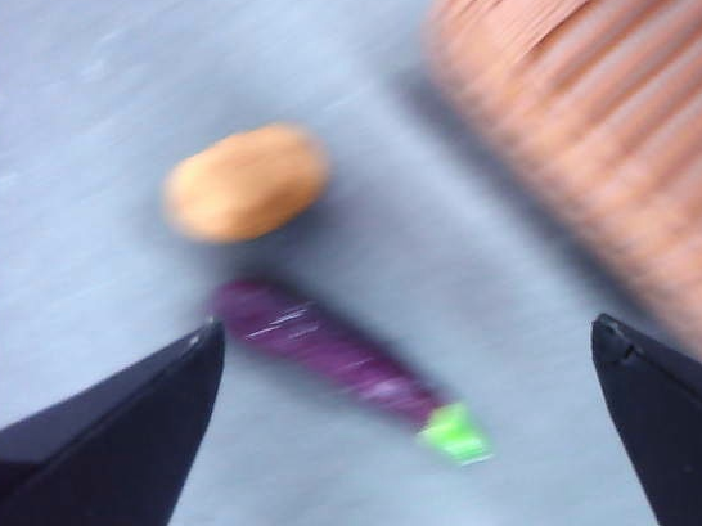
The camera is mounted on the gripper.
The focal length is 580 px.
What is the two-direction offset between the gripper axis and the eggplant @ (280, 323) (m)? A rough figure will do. 0.07 to the left, 0.09 down
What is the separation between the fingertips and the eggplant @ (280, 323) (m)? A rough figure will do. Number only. 0.20
